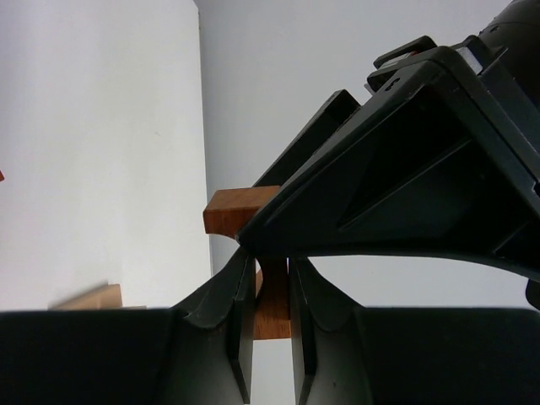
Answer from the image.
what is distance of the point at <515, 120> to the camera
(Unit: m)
0.108 m

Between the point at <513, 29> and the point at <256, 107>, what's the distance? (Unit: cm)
63.9 cm

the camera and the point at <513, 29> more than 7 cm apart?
yes

